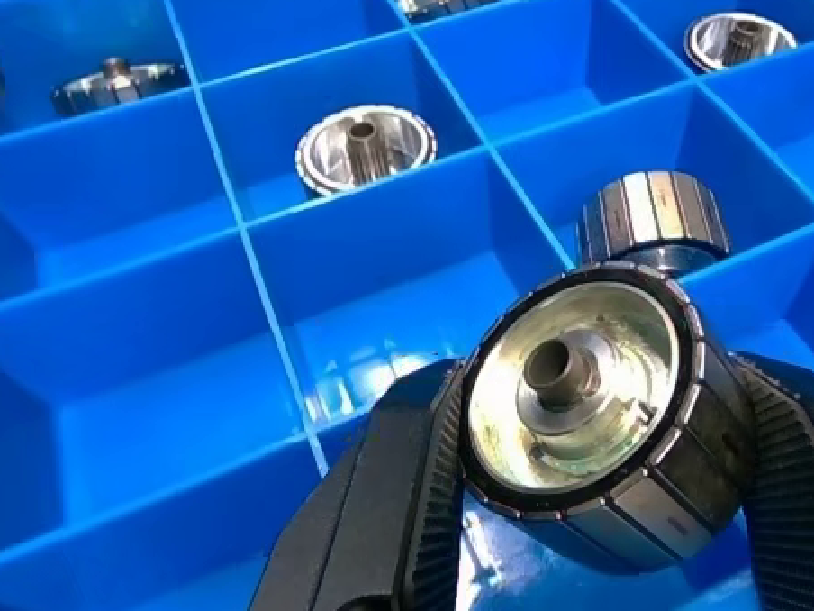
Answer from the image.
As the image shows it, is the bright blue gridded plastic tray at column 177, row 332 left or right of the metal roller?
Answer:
Left.
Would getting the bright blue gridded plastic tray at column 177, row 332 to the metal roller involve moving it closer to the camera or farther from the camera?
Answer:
Closer.
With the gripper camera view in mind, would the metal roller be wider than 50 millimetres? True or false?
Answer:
False.
